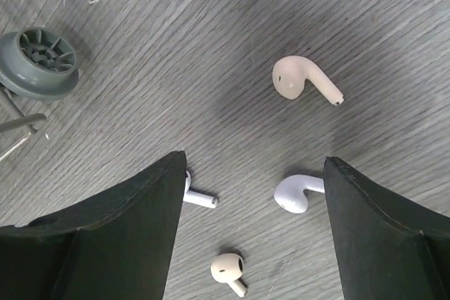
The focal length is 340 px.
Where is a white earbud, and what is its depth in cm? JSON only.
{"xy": [294, 192], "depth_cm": 16.3}
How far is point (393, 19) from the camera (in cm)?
13.0
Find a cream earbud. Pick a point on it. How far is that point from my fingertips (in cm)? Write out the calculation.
Where the fingertips would meet: at (253, 165), depth ≈ 14.9 cm
Cream earbud: at (301, 79), depth ≈ 13.7 cm
Forward = object depth - fingertip depth = 13.7 - 14.9 = -1.2 cm
Right of the fingertips ≈ 2.0 cm
Down from the fingertips ≈ -3.6 cm
Straight-line distance = √(forward² + right² + down²) = √((-1.2)² + 2.0² + (-3.6)²) = 4.3 cm
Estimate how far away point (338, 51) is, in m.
0.14
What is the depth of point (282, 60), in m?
0.14
